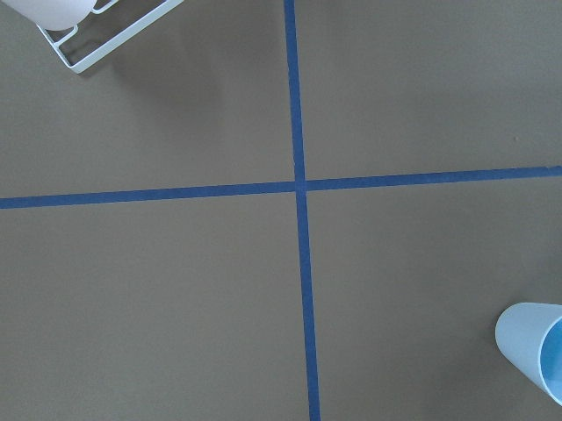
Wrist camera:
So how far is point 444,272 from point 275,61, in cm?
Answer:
Approximately 25.4 cm.
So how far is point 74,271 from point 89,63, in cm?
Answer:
Approximately 19.6 cm.
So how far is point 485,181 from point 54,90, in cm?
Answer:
Approximately 41.5 cm.
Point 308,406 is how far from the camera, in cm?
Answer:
Its depth is about 37.7 cm.
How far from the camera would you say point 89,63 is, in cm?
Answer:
Close to 38.3 cm.
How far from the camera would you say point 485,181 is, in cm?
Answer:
Approximately 38.4 cm.
